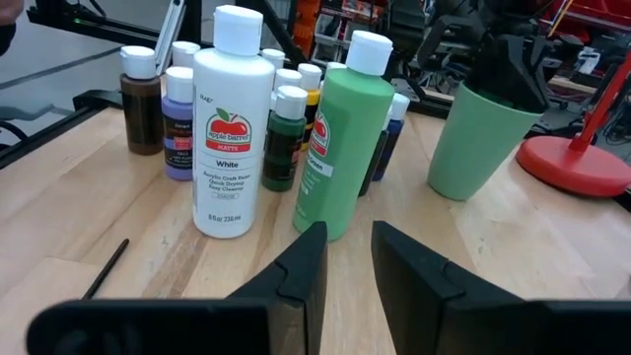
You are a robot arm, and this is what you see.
Trimming the picture from its left side, which would disappear sooner: the green bottle at (356,100) or the green cup at (485,129)? -> The green bottle.
From the camera's perspective, should a hand pushing the green cup at (485,129) sideways toward the gripper start on its left or right side? -> Right.
